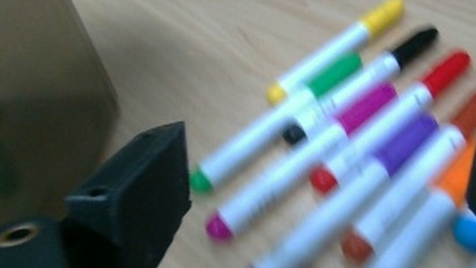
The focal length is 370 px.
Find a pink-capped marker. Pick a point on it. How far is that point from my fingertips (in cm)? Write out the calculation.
Where the fingertips would meet: at (320, 155), depth ≈ 11.2 cm
Pink-capped marker: at (249, 203), depth ≈ 18.2 cm
Forward = object depth − fingertip depth = 18.2 − 11.2 = 7.0 cm
Right of the fingertips ≈ -3.0 cm
Down from the fingertips ≈ 2.9 cm
Total distance = √(forward² + right² + down²) = √(7.0² + (-3.0)² + 2.9²) = 8.1 cm
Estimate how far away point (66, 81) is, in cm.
19.3
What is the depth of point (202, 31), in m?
0.299
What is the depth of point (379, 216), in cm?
17.0
